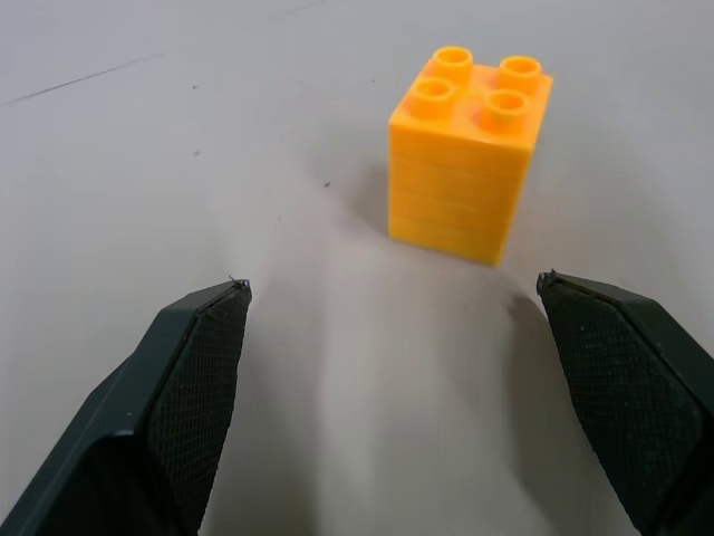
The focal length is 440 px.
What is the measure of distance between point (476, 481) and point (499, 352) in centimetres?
2.9

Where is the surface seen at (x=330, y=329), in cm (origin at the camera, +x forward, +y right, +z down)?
(10.6, -0.6, 1.5)

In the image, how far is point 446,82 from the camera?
98 millimetres

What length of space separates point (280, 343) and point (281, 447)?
0.079 ft

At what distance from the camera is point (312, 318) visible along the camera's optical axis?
10.8 centimetres

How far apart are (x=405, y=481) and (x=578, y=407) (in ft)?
0.116

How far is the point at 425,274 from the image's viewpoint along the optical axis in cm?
11.5

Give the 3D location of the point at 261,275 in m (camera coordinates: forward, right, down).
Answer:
(0.117, -0.025, 0.001)

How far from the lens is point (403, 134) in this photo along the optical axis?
3.79 inches

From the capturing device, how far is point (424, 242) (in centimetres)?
11.6

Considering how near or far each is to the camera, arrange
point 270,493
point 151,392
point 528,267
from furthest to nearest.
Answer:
1. point 528,267
2. point 270,493
3. point 151,392

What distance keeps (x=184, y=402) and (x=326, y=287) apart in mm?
55

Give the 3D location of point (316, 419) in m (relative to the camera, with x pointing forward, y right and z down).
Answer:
(0.093, -0.009, 0.032)

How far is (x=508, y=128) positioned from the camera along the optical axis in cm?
9.0

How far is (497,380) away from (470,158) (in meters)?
0.048

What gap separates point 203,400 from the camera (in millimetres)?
71

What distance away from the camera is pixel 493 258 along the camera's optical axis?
0.365 feet

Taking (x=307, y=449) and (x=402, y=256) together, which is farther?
(x=402, y=256)

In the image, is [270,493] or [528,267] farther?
[528,267]

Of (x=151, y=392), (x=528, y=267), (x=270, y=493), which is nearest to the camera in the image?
(x=151, y=392)

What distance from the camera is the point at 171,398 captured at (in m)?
0.061

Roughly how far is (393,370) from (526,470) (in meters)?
0.033

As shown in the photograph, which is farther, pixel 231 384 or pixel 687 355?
pixel 231 384
